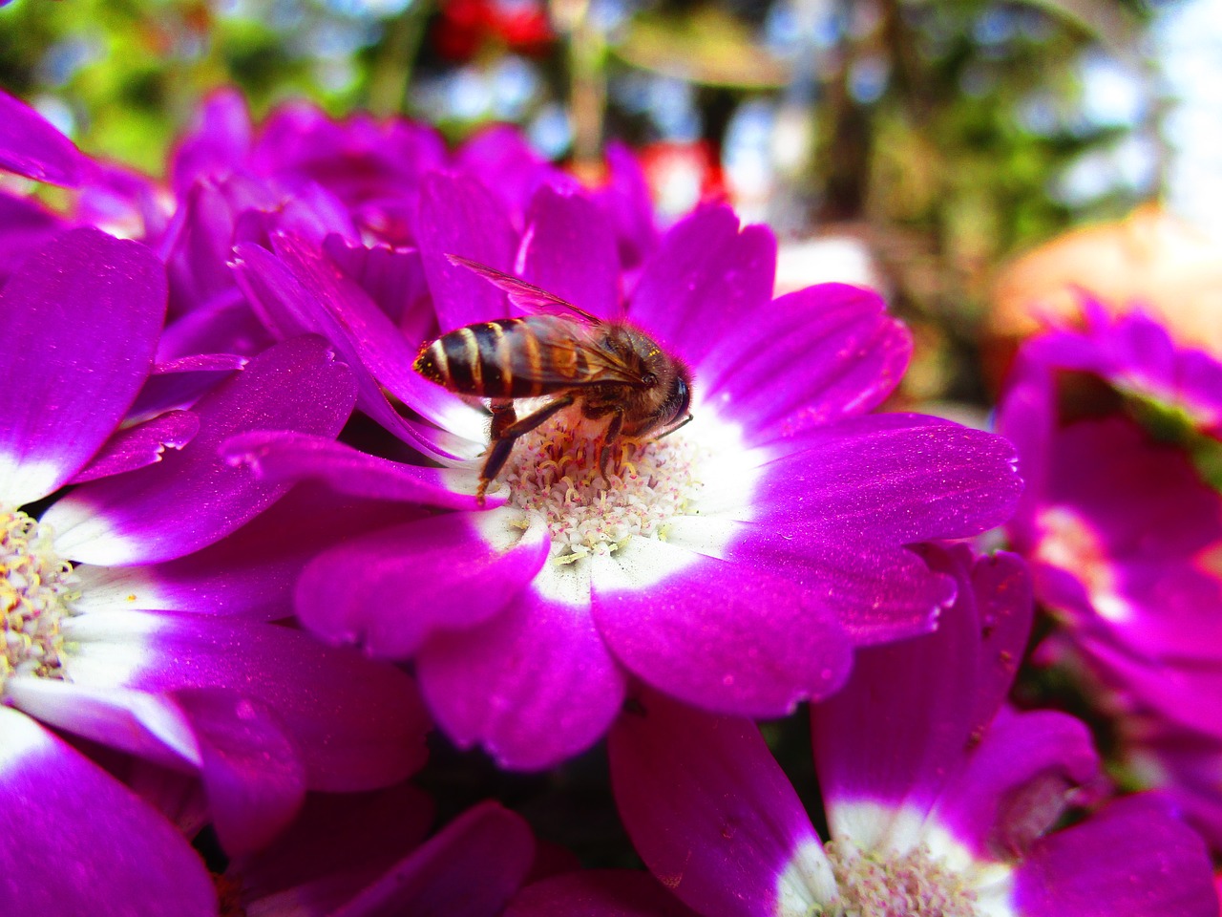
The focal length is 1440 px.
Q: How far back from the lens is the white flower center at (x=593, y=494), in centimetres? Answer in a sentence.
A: Along the camera's viewing axis, the white flower center at (x=593, y=494) is 7.5 centimetres out.
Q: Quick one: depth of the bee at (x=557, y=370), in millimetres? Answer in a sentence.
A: The camera is separated from the bee at (x=557, y=370) by 70 millimetres.
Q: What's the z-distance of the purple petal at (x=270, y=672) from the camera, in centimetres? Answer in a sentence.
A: From the viewpoint of this photo, the purple petal at (x=270, y=672) is 6.0 centimetres away.
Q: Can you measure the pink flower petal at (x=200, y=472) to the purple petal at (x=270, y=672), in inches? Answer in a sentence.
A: The Euclidean distance from the pink flower petal at (x=200, y=472) to the purple petal at (x=270, y=672) measures 0.4 inches.
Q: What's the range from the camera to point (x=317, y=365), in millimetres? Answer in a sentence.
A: In camera coordinates, point (x=317, y=365) has a depth of 64 millimetres.
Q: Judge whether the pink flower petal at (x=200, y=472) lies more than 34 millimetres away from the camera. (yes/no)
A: Yes
